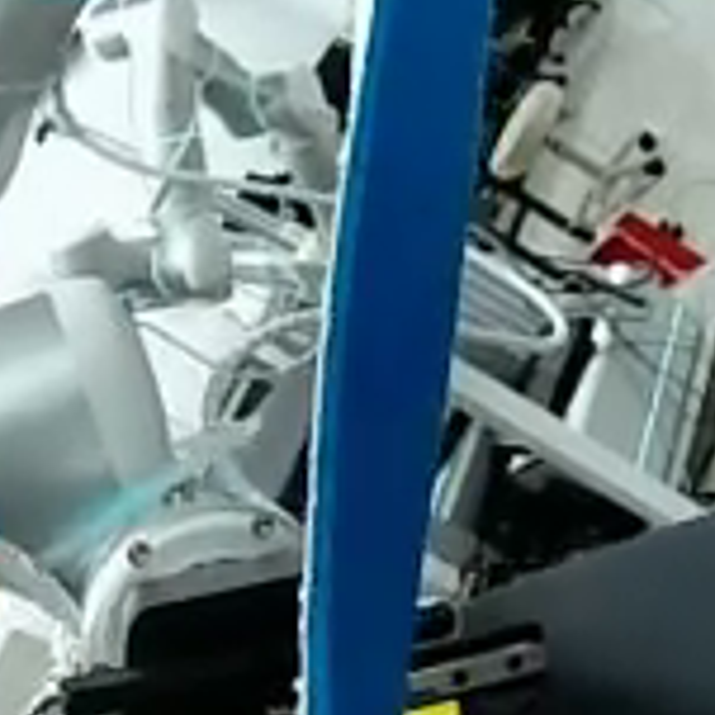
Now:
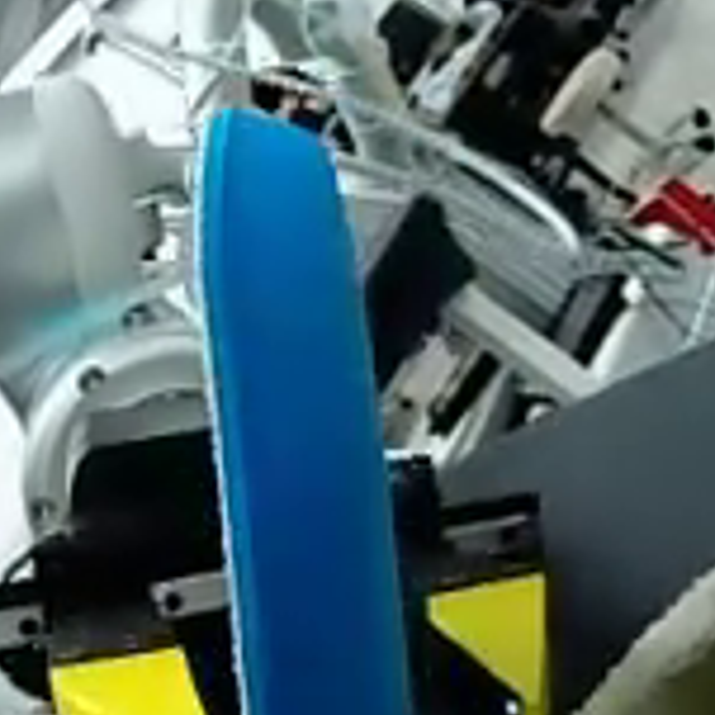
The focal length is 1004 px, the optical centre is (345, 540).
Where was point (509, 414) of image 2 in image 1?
[487, 467]
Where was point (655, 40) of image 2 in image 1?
[591, 62]
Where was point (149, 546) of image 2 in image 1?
moved
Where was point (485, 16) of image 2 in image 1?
hidden
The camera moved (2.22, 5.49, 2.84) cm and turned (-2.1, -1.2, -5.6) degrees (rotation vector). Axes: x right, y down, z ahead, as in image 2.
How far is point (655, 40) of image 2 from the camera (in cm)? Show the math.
Same point in image 1: (591, 62)
Lens distortion: too large to triangulate
Depth ≈ 384.4 cm
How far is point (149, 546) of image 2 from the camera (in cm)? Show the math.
Same point in image 1: it moved, so can't triangulate
Depth ≈ 20.4 cm
